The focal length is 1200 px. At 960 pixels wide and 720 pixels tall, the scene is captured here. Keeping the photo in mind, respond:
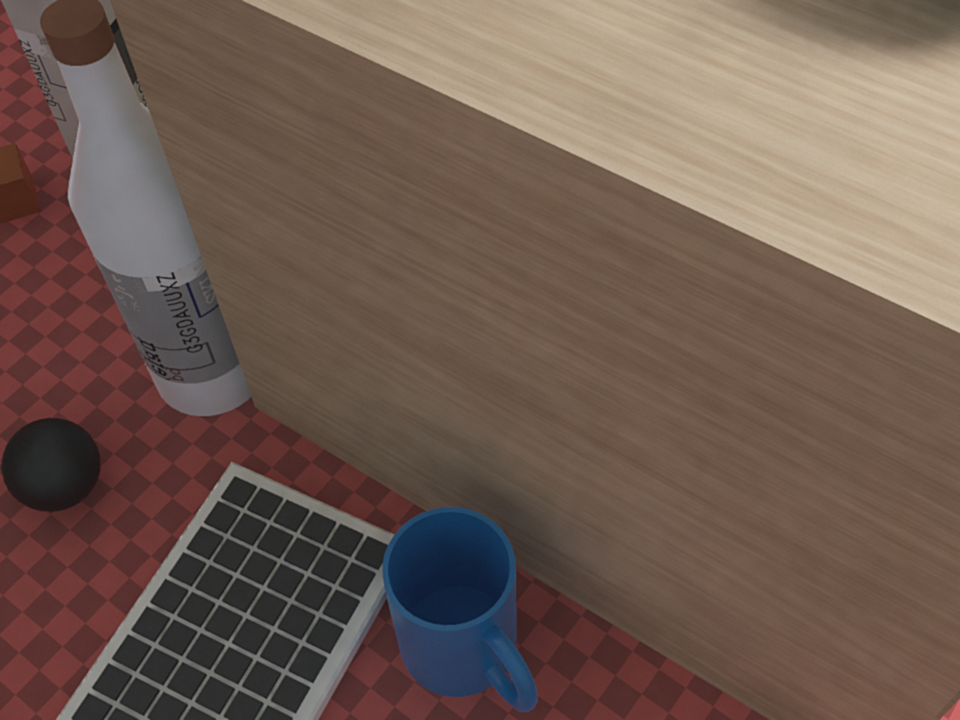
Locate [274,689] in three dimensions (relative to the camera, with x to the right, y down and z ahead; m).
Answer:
(-0.116, 0.185, 0.674)

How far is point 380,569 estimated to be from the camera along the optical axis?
712 millimetres

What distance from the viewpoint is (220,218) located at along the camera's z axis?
2.005 ft

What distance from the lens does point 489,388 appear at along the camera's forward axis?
57.4 centimetres

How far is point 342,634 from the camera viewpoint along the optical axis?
0.691 m

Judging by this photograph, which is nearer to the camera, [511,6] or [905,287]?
[905,287]

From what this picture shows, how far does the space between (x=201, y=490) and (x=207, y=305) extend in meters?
0.129

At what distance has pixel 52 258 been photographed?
870mm

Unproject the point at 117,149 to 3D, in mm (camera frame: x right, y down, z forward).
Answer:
(-185, -107, 611)

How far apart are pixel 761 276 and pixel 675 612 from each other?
291 millimetres

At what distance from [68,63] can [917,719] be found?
50.7 centimetres

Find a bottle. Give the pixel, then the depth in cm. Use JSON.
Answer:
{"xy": [140, 221], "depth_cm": 63.4}

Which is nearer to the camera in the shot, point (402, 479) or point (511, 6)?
point (511, 6)

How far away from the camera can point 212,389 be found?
768 millimetres

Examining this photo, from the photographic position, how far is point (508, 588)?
1.996 ft

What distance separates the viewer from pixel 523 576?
0.722m

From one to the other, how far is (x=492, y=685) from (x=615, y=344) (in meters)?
0.264
